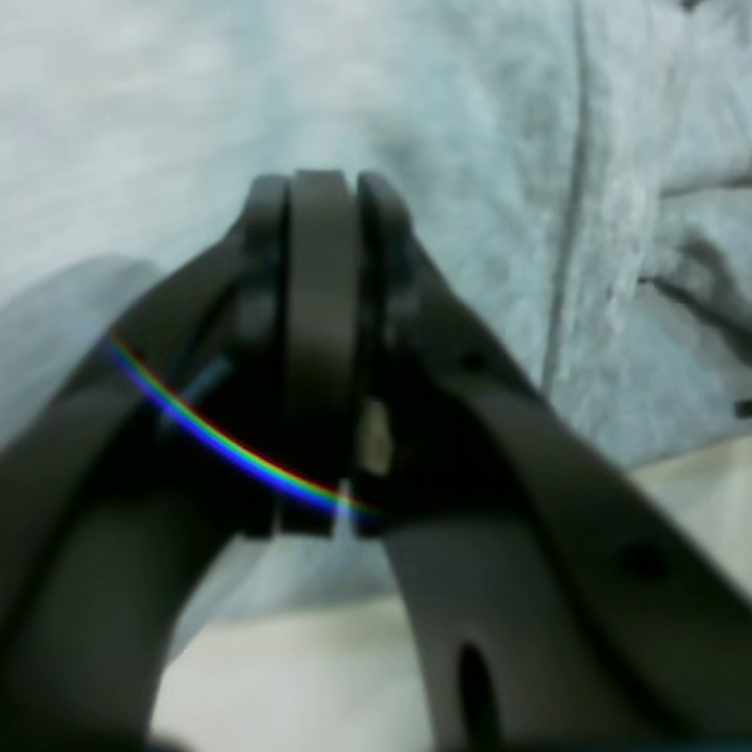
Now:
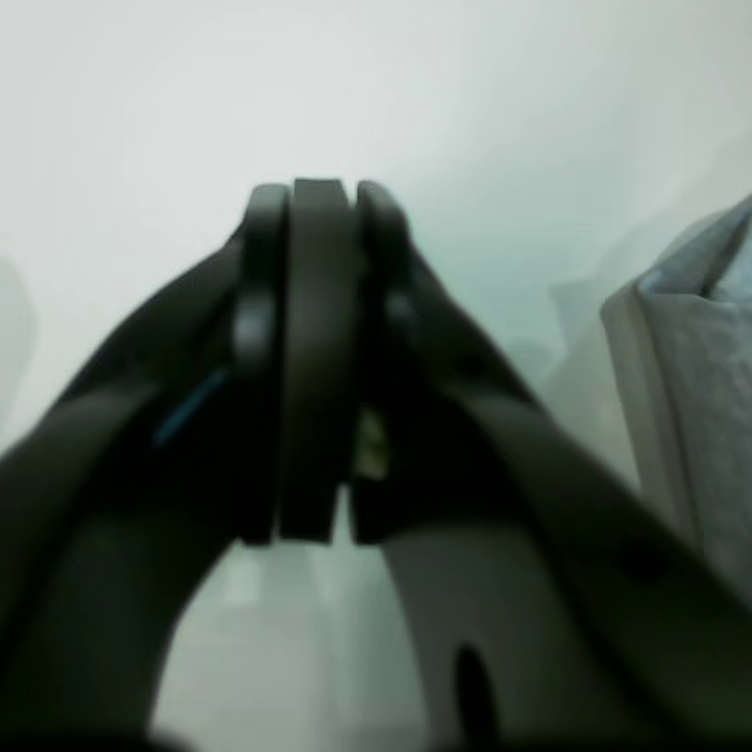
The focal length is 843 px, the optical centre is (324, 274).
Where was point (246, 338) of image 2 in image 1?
on the gripper
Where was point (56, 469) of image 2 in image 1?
on the gripper
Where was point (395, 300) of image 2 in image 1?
on the gripper
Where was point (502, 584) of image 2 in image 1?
on the gripper
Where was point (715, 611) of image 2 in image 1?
on the gripper
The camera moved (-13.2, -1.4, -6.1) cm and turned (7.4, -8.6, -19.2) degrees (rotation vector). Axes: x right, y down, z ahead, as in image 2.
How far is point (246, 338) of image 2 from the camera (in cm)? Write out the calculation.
In image 1: it moves with the camera, so can't triangulate
Depth ≈ 9.2 cm
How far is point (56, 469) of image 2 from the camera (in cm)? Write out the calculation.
In image 1: it moves with the camera, so can't triangulate
Depth ≈ 7.2 cm
